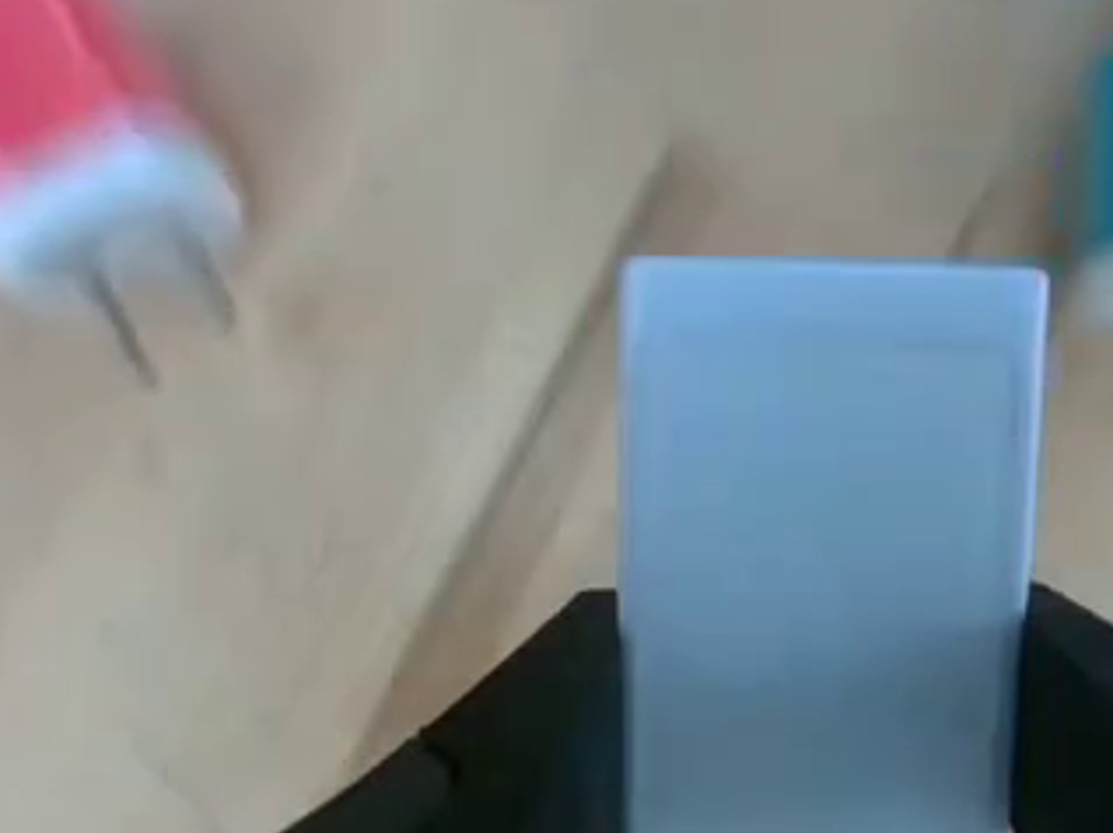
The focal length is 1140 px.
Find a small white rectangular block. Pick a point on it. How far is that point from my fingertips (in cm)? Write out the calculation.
Where the fingertips would meet: at (832, 647), depth ~ 10.9 cm
Small white rectangular block: at (834, 383), depth ~ 9.3 cm
Ahead = object depth - fingertip depth = 9.3 - 10.9 = -1.6 cm
Right of the fingertips ~ -0.1 cm
Down from the fingertips ~ -2.4 cm
Straight-line distance = sqrt(ahead**2 + right**2 + down**2) = sqrt((-1.6)**2 + (-0.1)**2 + (-2.4)**2) = 2.9 cm
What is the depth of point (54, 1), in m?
0.144
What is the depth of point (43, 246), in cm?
14.3
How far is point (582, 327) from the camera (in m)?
0.170
